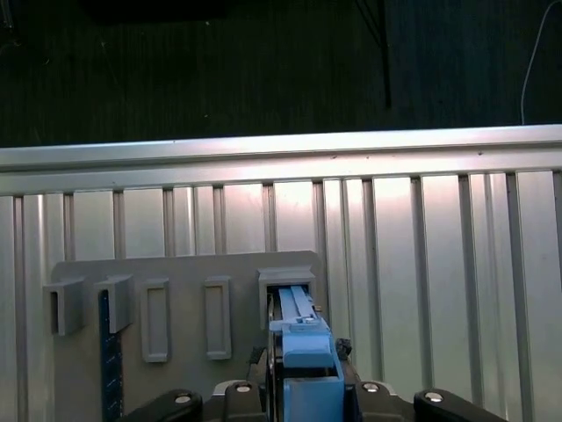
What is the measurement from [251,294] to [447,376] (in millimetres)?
170

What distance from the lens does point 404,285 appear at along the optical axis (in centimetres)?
27.7

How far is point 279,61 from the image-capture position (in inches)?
43.44

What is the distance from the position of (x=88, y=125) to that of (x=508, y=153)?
3.779ft

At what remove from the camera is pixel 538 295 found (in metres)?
0.279

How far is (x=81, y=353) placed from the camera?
260 millimetres

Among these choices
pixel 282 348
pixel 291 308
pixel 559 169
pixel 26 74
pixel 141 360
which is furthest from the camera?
pixel 26 74

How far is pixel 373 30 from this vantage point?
1.049m

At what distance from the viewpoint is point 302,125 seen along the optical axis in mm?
1099

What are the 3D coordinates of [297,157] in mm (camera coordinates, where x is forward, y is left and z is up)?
(278, -13, 46)

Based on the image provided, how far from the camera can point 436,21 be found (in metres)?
1.137

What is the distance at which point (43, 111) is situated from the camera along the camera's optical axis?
108.4 centimetres

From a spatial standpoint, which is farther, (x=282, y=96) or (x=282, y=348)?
(x=282, y=96)

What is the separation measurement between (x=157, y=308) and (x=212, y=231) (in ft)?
0.227

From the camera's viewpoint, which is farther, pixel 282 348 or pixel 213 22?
pixel 213 22

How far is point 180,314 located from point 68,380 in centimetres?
9.9

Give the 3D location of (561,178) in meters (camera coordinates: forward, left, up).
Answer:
(0.285, -0.233, 0.031)

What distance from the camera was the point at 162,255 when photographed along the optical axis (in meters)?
0.270

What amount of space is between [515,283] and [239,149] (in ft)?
0.815

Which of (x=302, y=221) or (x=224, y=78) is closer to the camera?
(x=302, y=221)

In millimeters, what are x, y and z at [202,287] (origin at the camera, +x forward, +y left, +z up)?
(262, 60, -54)

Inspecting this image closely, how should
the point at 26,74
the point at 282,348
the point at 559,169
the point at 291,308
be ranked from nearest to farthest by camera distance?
the point at 282,348 < the point at 291,308 < the point at 559,169 < the point at 26,74

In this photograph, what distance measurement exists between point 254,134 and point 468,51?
0.763 meters
